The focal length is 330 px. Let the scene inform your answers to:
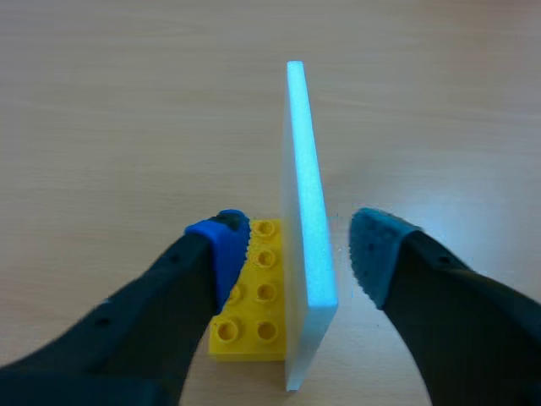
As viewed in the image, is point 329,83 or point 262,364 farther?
point 329,83

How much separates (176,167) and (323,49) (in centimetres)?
15.9

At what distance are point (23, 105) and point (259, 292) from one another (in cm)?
21.3

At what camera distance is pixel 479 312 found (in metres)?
0.078

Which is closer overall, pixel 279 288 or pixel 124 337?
pixel 124 337

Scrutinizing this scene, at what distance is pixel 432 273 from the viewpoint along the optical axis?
0.298ft

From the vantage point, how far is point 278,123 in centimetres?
22.3

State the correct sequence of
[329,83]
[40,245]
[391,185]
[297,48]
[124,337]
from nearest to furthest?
[124,337] → [40,245] → [391,185] → [329,83] → [297,48]

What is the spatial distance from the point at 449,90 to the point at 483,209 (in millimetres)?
106

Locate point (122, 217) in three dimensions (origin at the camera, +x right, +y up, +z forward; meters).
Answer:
(-0.083, -0.005, 0.182)

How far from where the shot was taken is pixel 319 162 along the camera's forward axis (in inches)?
8.15

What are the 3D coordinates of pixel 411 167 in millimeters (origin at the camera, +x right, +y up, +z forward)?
(86, 26, 207)

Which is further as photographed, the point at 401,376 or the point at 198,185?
the point at 198,185

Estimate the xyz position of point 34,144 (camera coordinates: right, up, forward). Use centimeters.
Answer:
(-15.1, 4.1, 20.8)

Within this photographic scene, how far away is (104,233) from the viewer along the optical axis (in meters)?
0.177

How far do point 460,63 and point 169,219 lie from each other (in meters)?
0.255

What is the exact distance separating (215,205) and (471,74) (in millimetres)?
226

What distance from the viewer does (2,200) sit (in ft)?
0.609

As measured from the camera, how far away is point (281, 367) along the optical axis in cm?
14.6

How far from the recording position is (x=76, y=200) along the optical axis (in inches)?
7.36

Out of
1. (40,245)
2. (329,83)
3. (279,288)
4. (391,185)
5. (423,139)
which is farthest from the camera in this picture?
(329,83)

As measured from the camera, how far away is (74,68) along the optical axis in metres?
0.247

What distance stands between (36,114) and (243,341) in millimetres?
208
